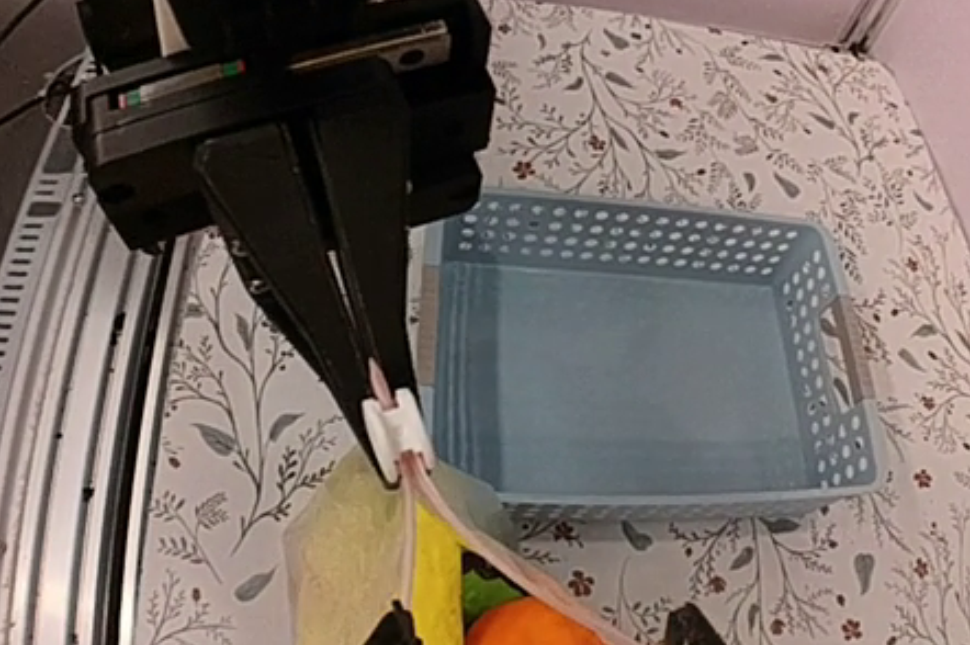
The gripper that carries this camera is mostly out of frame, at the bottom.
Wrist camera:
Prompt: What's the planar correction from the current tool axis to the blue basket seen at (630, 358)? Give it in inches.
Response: right: 2.9, down: 8.2

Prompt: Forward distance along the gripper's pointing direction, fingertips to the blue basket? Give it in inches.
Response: 15.3

